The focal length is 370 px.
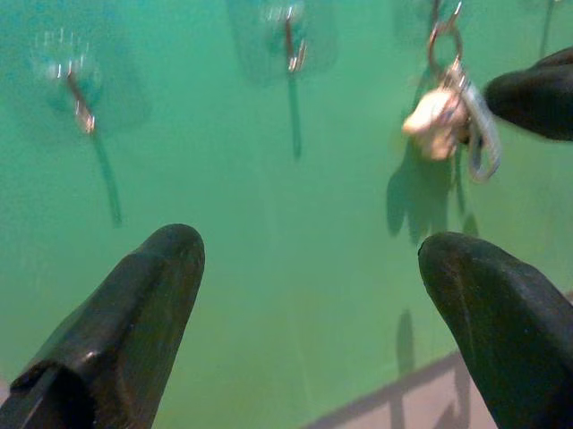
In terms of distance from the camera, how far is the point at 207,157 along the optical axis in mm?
190

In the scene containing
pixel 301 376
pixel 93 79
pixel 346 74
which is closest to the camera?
pixel 93 79

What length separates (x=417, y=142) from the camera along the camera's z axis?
225 millimetres

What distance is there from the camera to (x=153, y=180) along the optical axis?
183mm

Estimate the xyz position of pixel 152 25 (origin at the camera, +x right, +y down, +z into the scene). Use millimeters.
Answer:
(-59, -85, 158)

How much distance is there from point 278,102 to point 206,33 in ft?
0.160

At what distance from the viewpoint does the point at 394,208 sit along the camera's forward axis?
254mm

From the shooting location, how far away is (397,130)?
231 millimetres

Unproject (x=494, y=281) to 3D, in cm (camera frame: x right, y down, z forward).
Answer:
(4.1, 1.3, 7.2)

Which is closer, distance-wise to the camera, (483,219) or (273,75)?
(273,75)

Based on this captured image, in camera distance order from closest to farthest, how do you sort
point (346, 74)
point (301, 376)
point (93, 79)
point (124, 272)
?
1. point (124, 272)
2. point (93, 79)
3. point (346, 74)
4. point (301, 376)

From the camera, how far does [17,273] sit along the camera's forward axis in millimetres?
171

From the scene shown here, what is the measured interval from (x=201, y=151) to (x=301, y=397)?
0.695 feet

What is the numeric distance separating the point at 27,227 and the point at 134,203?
4.7cm

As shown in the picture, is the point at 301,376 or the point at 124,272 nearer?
the point at 124,272

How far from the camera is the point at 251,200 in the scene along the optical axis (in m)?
0.209

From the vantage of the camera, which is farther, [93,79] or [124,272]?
[93,79]

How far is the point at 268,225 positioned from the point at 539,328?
168 millimetres

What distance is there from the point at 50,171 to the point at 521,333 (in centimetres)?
18.3

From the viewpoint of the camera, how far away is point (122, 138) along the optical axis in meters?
0.170

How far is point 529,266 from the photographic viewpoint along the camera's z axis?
0.243 feet

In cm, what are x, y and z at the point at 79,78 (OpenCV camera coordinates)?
(-8.9, -6.0, 15.5)

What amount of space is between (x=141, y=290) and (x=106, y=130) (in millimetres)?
128
